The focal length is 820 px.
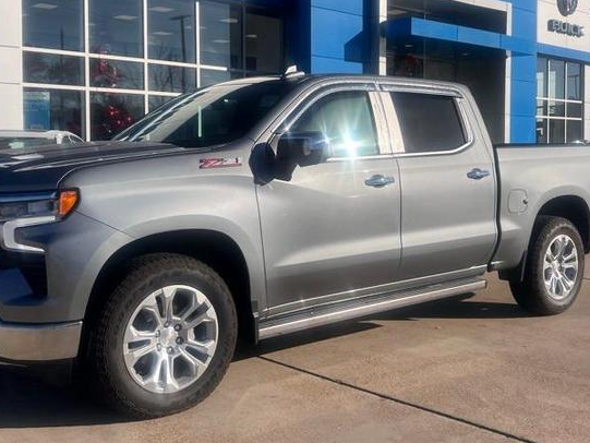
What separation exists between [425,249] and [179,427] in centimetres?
215

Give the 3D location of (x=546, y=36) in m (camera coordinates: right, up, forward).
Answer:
(8.08, 5.93, 25.85)

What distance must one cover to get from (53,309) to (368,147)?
2.37m

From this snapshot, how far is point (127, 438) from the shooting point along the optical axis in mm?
4267

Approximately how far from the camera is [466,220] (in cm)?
598

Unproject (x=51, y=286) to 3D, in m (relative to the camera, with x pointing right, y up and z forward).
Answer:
(-1.18, -0.31, 4.05)

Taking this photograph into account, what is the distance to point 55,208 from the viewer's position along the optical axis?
4101mm

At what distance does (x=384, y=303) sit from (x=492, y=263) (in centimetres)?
126

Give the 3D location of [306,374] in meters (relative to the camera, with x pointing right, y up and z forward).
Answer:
(0.08, -0.97, 5.27)

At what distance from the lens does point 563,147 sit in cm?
700

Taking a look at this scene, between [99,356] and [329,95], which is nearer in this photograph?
[99,356]

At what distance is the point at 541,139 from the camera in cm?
2707

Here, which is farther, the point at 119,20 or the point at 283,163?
the point at 119,20

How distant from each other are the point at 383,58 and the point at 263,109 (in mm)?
14620

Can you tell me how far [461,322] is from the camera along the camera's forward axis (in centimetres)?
669

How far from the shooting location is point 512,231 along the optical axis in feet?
20.8

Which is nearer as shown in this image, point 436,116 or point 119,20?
point 436,116

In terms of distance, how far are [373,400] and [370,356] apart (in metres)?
0.91

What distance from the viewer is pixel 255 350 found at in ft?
19.2

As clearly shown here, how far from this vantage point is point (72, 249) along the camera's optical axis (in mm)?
4068

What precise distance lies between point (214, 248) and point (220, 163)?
19.2 inches

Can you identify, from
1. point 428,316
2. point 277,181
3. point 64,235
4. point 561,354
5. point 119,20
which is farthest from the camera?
point 119,20

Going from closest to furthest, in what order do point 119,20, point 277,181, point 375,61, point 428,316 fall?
point 277,181, point 428,316, point 119,20, point 375,61
